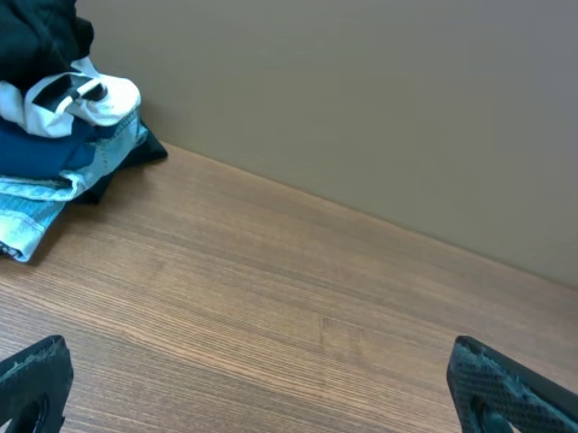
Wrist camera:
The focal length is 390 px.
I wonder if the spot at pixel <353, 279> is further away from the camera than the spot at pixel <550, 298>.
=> no
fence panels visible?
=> no
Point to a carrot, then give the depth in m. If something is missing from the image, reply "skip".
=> skip
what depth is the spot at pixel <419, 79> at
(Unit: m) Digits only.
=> 0.542
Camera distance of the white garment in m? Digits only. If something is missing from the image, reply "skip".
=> 0.352
